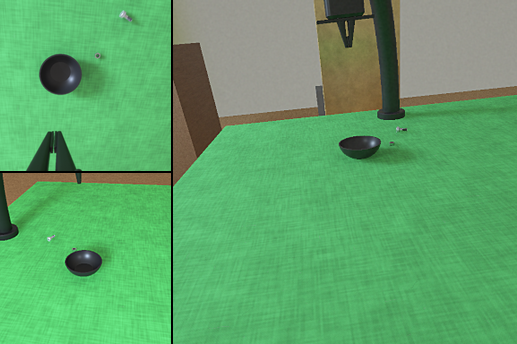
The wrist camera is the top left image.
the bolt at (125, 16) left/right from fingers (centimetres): 15 right
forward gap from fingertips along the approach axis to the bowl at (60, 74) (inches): 9
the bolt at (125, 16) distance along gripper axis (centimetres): 22
